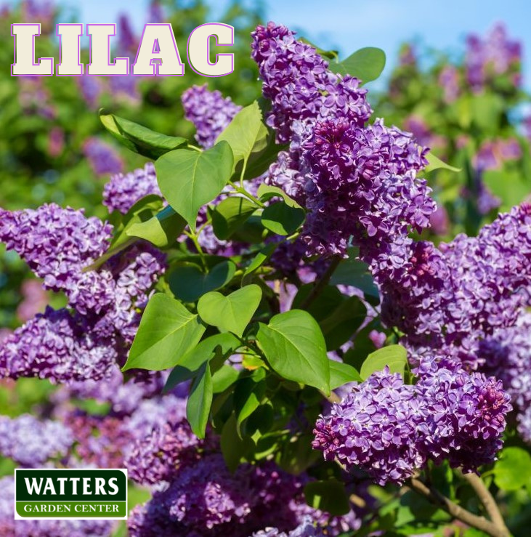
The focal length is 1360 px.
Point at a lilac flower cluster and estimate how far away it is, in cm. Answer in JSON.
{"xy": [337, 151], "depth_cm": 85.5}
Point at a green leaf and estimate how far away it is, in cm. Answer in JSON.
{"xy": [194, 178], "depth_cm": 88.1}
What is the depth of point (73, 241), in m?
0.996
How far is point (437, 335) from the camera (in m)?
0.973
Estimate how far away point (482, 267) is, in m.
0.972
